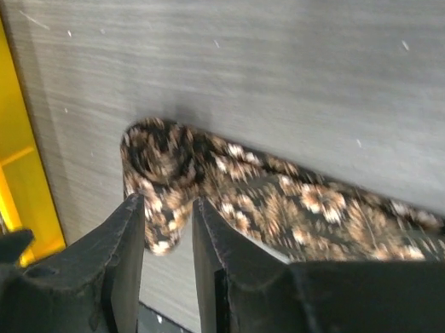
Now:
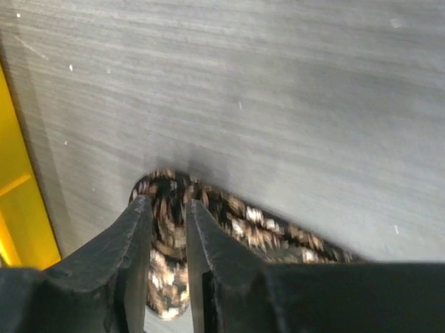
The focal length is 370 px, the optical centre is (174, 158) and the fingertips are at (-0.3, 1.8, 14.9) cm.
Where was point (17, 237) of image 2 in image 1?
[20, 206]
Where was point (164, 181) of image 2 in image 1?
[153, 128]
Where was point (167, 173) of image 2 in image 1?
[156, 121]
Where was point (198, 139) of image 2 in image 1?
[184, 85]
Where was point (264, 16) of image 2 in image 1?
out of view
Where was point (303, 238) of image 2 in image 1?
[279, 167]
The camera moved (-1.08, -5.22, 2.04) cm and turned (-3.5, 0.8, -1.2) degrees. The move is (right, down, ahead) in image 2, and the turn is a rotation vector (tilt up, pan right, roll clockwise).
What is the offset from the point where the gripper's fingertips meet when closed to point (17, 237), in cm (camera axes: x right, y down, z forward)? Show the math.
Match in image 1: (20, 206)
Lens distortion: small
Corrected for the turn = (20, 206) rotated by (3.5, -0.8, 1.2) degrees = (14, 180)
Shift in y = 180 - 237 = -57 px
Pixels from centre = 180 - 158 = 22 px
Depth = (focal length * move down - pixels from centre * move ahead) / shift = (370 * (-5.22) - 22 * 2.04) / (-57) = (-1931.4 - 44.88) / (-57) = -1976.28 / (-57) = 34.7 cm
Right of the camera = (x - centre x) * depth / focal length = (17 - 174) * 34.7 / 370 = -14.7 cm
Down from the camera = (y - centre y) * depth / focal length = (237 - 158) * 34.7 / 370 = 7.4 cm
From the fingertips = (right, down, depth) - fingertips = (-14.7, 7.4, 34.7) - (-0.3, 1.8, 14.9) = (-14.4, 5.6, 19.8) cm
If I closed now, would that point be between the fingertips? no
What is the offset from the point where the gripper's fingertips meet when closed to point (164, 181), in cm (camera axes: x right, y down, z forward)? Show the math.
Match in image 1: (153, 128)
Lens distortion: small
Corrected for the turn = (153, 128) rotated by (3.5, -0.8, 1.2) degrees = (149, 105)
Shift in y = 105 - 181 = -76 px
Pixels from centre = 105 - 158 = -53 px
Depth = (focal length * move down - pixels from centre * move ahead) / shift = (370 * (-5.22) - (-53) * 2.04) / (-76) = (-1931.4 - (-108.12)) / (-76) = -1823.28 / (-76) = 24.0 cm
Right of the camera = (x - centre x) * depth / focal length = (164 - 174) * 24.0 / 370 = -0.6 cm
Down from the camera = (y - centre y) * depth / focal length = (181 - 158) * 24.0 / 370 = 1.5 cm
From the fingertips = (right, down, depth) - fingertips = (-0.6, 1.5, 24.0) - (-0.3, 1.8, 14.9) = (-0.3, -0.3, 9.1) cm
If I closed now, would that point be between the fingertips? no
